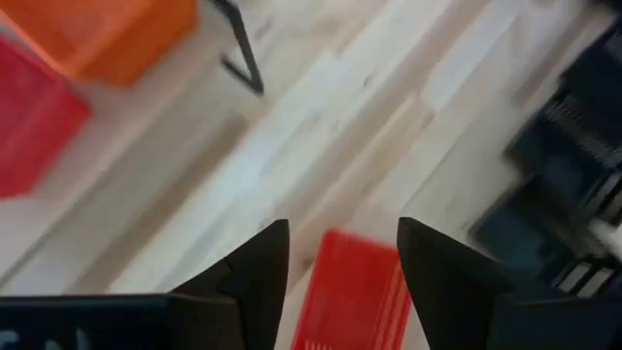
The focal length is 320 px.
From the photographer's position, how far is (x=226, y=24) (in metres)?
0.275

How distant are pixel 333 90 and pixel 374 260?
23.0cm

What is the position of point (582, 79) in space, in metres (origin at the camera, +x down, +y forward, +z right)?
(-0.134, 0.420, 0.362)

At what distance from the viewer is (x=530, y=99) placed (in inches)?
17.08

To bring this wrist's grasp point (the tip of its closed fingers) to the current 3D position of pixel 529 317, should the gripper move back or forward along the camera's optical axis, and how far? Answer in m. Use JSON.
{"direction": "back", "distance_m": 0.060}

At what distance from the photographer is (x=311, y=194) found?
0.410 m

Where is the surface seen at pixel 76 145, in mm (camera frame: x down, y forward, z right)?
(-27, 259, -198)

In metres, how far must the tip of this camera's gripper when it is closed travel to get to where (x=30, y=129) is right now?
0.237

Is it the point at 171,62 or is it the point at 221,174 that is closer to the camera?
the point at 171,62

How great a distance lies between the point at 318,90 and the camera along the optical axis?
16.79 inches

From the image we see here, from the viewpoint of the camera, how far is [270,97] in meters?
0.423

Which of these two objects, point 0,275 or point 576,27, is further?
point 576,27

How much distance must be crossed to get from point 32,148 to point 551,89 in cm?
58.7

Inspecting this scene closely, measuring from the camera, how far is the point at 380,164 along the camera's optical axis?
41.7 cm

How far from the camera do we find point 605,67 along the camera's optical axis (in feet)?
1.352

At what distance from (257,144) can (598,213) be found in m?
0.455

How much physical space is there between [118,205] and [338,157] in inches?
11.41

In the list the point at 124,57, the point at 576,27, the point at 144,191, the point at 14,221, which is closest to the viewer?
the point at 124,57

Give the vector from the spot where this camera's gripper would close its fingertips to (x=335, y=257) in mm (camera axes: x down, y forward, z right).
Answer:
(81, 290, 17)

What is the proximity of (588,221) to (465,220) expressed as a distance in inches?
6.32

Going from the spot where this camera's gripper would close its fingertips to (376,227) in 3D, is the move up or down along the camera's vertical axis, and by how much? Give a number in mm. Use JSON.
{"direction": "down", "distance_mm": 44}

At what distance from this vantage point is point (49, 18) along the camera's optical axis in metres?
0.254

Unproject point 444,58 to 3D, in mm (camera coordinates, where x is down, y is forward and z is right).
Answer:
(-167, 437, 182)

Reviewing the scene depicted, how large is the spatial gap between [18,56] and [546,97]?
600 mm

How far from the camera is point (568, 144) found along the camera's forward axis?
0.424 meters

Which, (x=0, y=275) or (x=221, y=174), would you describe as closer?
(x=0, y=275)

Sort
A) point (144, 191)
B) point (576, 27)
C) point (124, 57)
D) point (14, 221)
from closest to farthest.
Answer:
point (124, 57) → point (14, 221) → point (144, 191) → point (576, 27)
